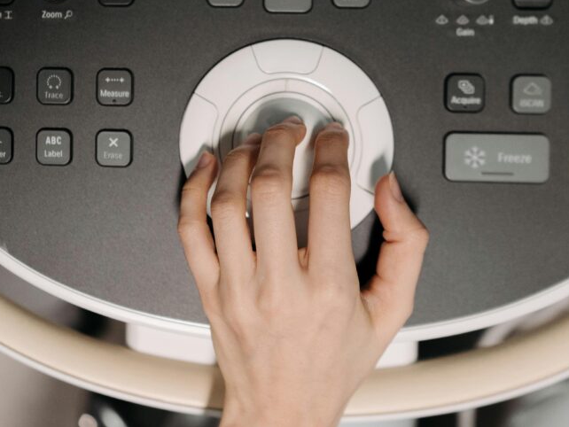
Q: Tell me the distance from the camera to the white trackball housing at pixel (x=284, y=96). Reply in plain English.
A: Measured from the camera, the white trackball housing at pixel (x=284, y=96) is 17.0 in away.
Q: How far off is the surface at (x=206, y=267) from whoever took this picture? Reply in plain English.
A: From where the picture was taken, the surface at (x=206, y=267) is about 15.7 in away.
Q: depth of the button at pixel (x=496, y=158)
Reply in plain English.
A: Looking through the camera, the button at pixel (x=496, y=158) is about 16.5 in away.
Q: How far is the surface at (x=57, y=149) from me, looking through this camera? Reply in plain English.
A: The surface at (x=57, y=149) is at a depth of 17.1 in.
